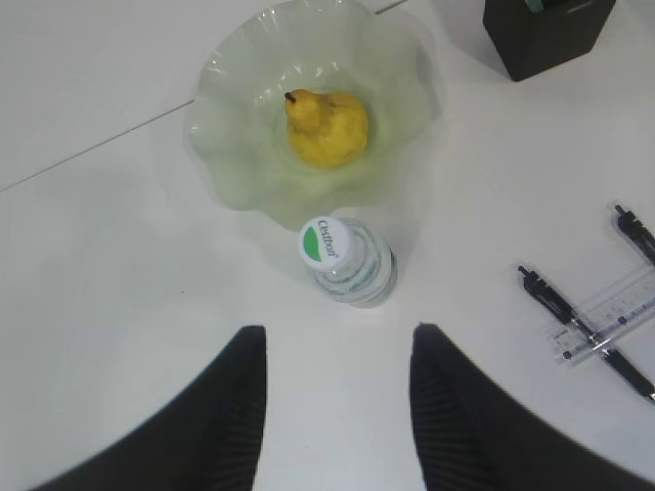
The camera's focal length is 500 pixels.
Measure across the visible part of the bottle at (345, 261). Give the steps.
Real span ≈ 5.4 cm
Edges: (323, 292), (370, 229)
Span in pixels = √((370 − 323)² + (292 − 229)²) = 79 px
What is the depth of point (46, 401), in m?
0.496
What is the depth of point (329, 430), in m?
0.431
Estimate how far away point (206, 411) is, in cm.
8.1
